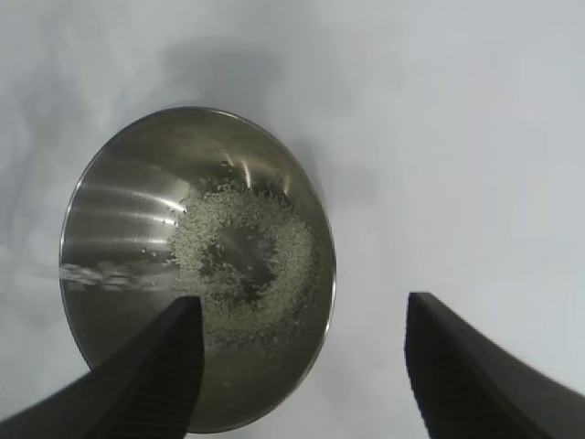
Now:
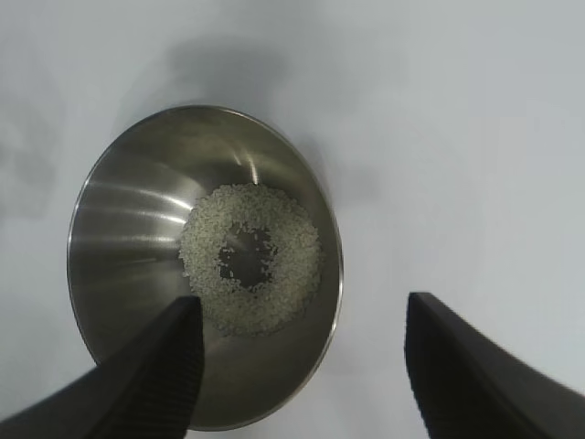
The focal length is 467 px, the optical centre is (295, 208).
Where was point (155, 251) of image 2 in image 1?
[148, 253]
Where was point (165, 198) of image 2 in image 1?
[158, 199]
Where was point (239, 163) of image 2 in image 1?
[232, 164]
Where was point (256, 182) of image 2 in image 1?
[249, 184]
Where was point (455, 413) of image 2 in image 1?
on the gripper
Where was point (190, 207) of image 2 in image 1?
[183, 208]
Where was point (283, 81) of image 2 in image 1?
[277, 83]
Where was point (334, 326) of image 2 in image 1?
[327, 327]
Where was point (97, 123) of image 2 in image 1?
[90, 126]
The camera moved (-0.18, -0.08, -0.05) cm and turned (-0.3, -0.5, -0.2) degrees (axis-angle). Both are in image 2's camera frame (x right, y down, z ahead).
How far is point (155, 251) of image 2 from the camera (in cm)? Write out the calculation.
In image 1: (148, 253)
Lens distortion: small
Corrected for the turn = (148, 253) rotated by (0.3, 0.5, 0.2) degrees = (152, 250)
Shift in x = 152 - 155 = -3 px, too small to triangulate
Depth ~ 37.2 cm
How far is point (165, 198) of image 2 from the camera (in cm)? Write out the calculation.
In image 1: (158, 199)
Lens distortion: small
Corrected for the turn = (158, 199) rotated by (0.3, 0.5, 0.2) degrees = (162, 196)
Shift in x = 162 - 165 = -3 px, too small to triangulate
Depth ~ 36.7 cm
